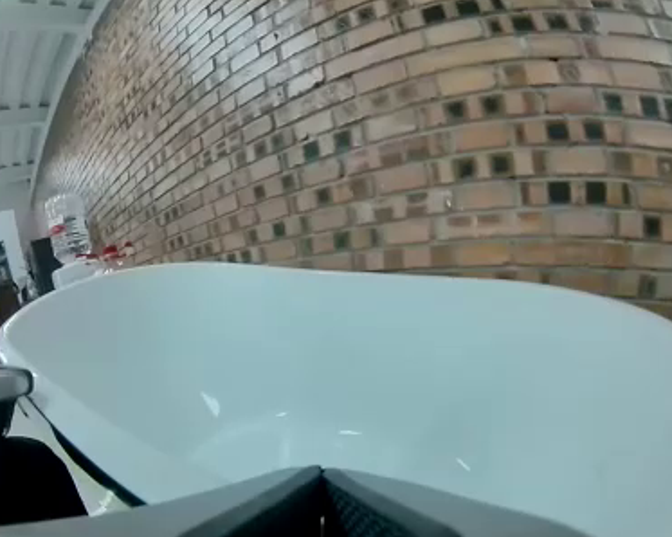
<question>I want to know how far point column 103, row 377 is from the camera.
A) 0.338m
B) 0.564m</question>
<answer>B</answer>
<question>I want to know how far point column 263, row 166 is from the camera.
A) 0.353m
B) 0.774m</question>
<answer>B</answer>
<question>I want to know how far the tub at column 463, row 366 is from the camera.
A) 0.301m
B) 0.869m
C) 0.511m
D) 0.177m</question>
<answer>C</answer>
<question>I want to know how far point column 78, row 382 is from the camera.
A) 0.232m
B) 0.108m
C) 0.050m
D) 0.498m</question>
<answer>D</answer>
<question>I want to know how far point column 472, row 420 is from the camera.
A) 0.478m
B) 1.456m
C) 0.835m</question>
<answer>A</answer>
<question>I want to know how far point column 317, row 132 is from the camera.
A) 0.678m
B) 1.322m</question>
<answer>A</answer>
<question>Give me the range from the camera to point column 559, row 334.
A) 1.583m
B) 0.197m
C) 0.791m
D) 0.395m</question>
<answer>D</answer>
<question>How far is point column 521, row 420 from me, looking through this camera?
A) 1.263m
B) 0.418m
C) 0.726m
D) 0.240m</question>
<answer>B</answer>
